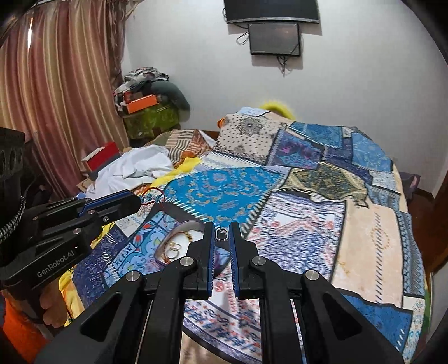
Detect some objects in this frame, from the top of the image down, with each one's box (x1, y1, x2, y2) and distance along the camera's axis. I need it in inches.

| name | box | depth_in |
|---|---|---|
| orange box | [126, 95, 158, 114] | 51.8 |
| yellow fluffy object | [260, 101, 295, 120] | 51.2 |
| green storage box | [123, 103, 179, 139] | 55.5 |
| patchwork bedspread | [71, 112, 425, 364] | 12.2 |
| white cloth | [199, 130, 216, 148] | 40.8 |
| red box | [82, 141, 120, 172] | 38.3 |
| white cloth | [85, 145, 174, 200] | 30.6 |
| yellow fluffy object | [150, 157, 201, 187] | 25.2 |

